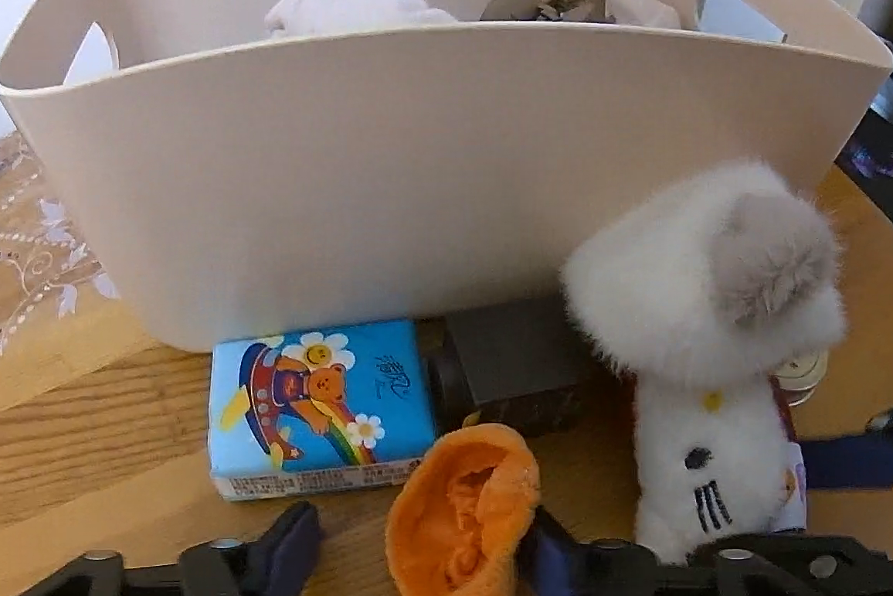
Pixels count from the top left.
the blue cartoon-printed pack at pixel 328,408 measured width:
6 cm
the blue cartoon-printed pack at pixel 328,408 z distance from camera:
16 cm
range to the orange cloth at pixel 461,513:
13 cm
